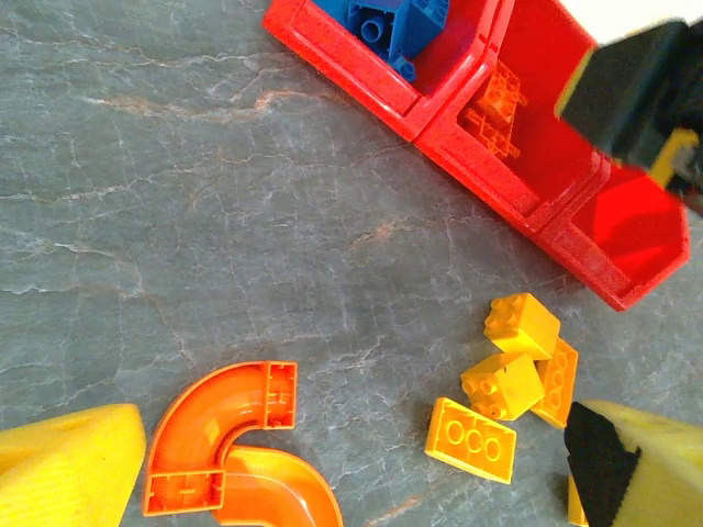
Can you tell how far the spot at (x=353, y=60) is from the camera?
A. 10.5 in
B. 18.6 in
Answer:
A
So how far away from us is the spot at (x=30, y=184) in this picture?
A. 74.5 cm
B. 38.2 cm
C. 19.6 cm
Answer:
C
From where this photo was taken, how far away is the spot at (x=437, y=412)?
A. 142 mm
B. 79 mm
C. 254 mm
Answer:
C
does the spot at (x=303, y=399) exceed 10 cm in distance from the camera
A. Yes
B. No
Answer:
A
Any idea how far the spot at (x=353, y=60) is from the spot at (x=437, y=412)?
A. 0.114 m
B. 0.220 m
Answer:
B
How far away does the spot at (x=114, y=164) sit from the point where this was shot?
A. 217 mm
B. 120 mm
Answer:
A
